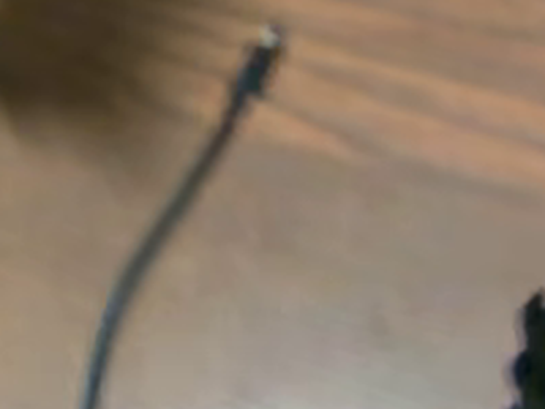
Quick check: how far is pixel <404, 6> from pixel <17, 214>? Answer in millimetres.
179 millimeters
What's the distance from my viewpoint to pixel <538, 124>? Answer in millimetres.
303 millimeters
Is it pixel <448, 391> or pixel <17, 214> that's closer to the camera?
Pixel <448, 391>
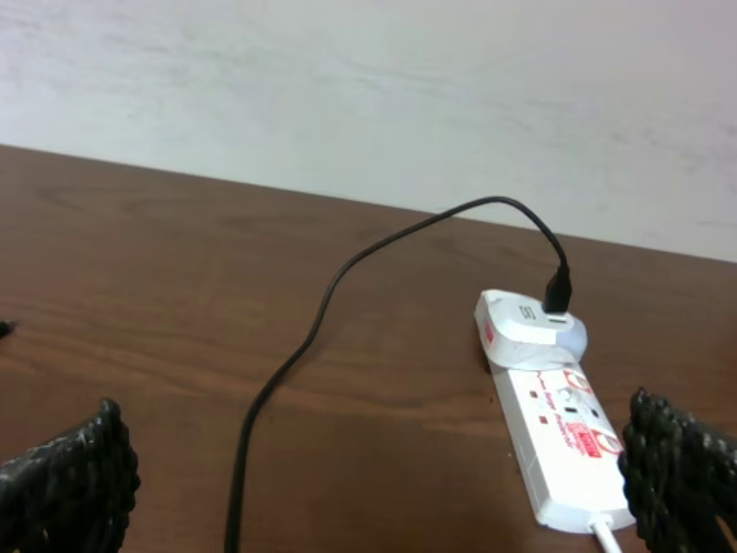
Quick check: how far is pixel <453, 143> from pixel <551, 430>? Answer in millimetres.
376 millimeters
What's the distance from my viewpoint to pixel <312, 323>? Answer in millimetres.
396 millimeters
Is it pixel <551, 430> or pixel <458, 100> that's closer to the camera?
Pixel <551, 430>
